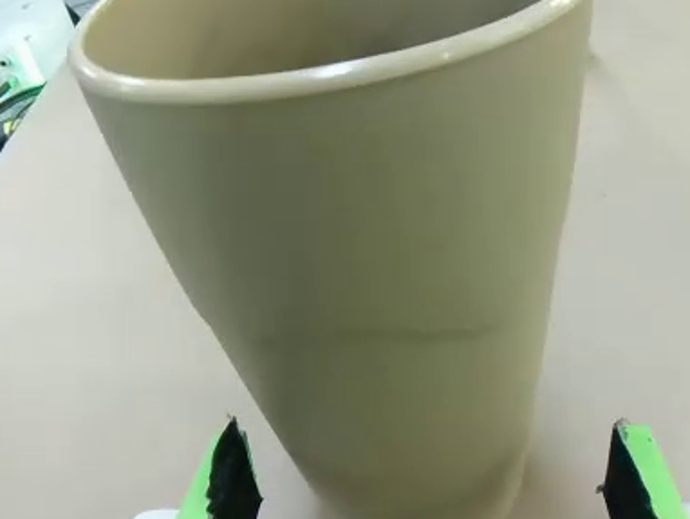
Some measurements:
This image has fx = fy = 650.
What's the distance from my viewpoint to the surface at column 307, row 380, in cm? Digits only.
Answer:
11.4
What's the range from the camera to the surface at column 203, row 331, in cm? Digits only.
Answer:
26.6
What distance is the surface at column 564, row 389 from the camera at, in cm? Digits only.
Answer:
21.4
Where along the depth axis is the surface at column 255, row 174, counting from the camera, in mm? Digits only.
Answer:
80
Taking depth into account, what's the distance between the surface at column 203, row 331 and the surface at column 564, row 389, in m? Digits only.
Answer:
0.145
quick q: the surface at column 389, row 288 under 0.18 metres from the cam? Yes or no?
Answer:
Yes.
